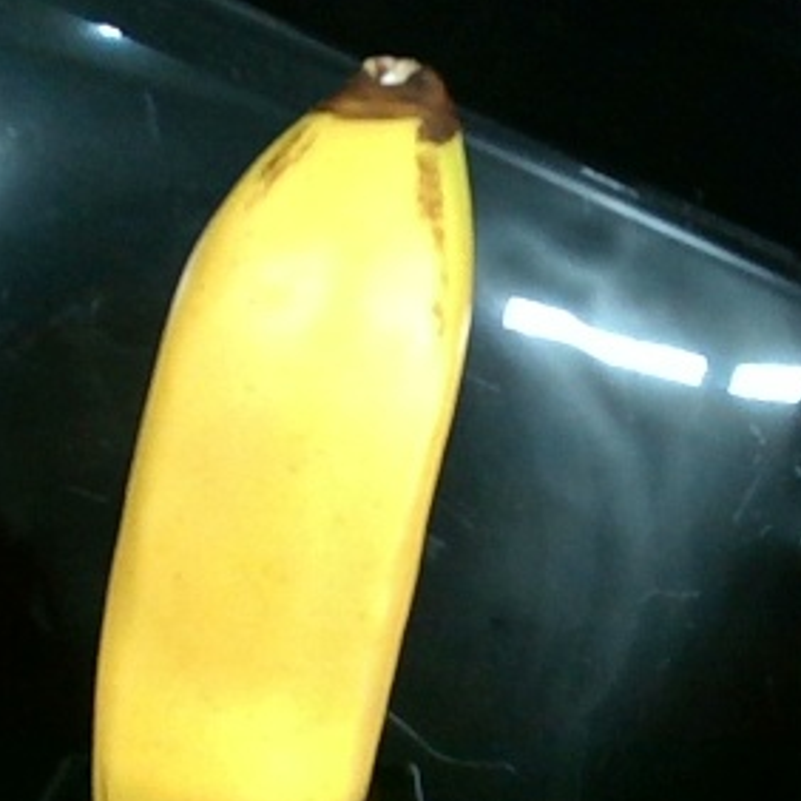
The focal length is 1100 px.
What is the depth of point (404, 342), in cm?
12.8
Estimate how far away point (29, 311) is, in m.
0.239
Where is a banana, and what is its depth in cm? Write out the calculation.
Location: (305, 384)
Edge pixels: (114, 562), (406, 606)
Apparent size = √((406 - 114)² + (606 - 562)²) = 295 px
Real size ≈ 3.7 cm
Depth = focal length × real size / apparent size = 1100 × 3.7 / 295 = 13.8 cm
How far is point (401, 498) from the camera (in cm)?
13.2
